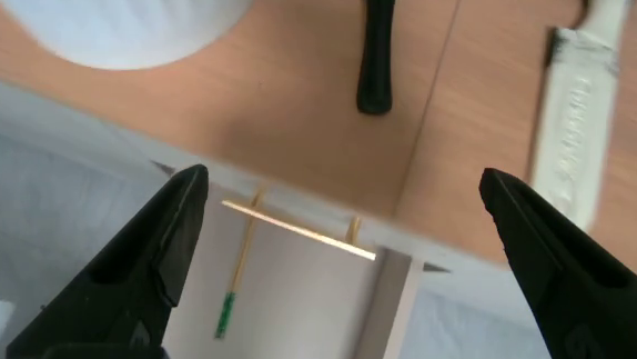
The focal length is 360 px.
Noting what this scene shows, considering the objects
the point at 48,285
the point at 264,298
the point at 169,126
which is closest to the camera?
the point at 169,126

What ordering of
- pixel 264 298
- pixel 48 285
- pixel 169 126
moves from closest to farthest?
pixel 169 126 < pixel 264 298 < pixel 48 285

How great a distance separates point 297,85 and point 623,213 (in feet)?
0.76

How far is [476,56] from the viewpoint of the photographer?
0.26m

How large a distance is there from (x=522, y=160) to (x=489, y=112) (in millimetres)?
39

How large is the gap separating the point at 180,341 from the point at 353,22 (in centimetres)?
53.1

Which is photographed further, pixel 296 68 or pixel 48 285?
pixel 48 285

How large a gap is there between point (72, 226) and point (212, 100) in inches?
36.10

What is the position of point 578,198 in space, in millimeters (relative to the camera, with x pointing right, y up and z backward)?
(168, -12, -231)

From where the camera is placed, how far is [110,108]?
0.22m

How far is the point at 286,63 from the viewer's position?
24.1 cm

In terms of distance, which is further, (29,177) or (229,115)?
(29,177)

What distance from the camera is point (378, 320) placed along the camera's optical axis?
0.53m

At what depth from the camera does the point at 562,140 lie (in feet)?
0.78

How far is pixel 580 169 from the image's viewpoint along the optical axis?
9.31 inches

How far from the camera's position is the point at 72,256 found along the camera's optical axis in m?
0.91

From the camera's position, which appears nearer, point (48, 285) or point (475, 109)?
point (475, 109)

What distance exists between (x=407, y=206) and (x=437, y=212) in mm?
20

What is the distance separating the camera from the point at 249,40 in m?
0.24

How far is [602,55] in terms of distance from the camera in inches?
10.42

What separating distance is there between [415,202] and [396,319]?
29.7 cm

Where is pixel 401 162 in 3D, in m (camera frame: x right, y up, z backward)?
(0.053, 0.011, -0.235)

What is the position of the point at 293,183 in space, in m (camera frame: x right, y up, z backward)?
(-0.015, -0.003, -0.225)
